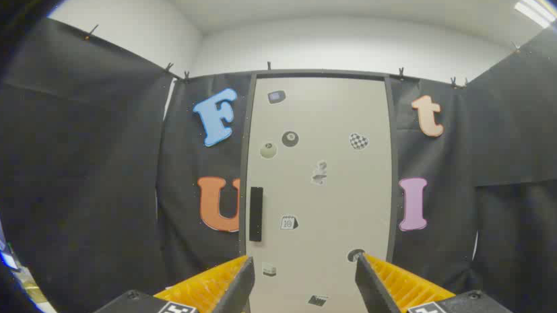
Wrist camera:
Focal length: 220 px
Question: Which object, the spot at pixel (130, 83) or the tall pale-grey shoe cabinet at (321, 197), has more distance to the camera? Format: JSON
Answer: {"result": "spot at pixel (130, 83)"}

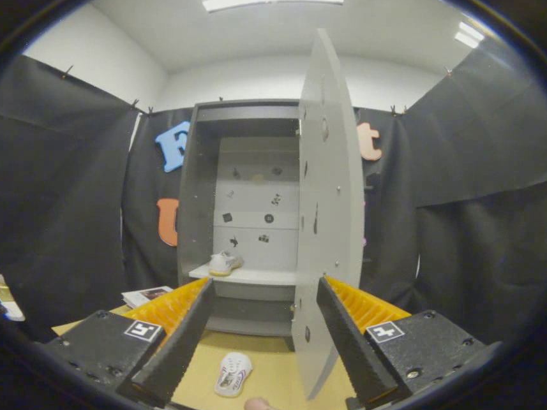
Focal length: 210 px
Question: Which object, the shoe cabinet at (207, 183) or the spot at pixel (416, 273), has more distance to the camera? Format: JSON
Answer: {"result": "spot at pixel (416, 273)"}

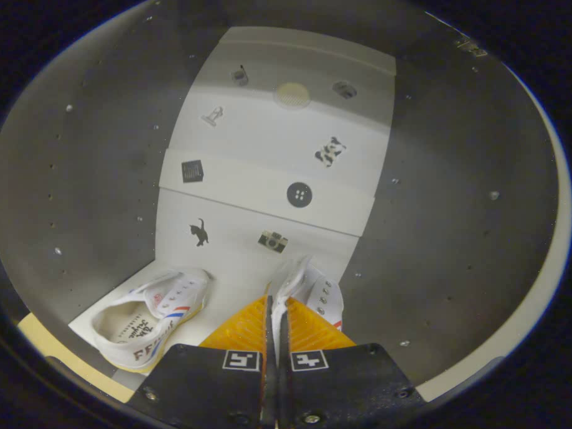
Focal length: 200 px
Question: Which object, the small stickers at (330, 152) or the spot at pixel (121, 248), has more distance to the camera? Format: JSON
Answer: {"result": "small stickers at (330, 152)"}

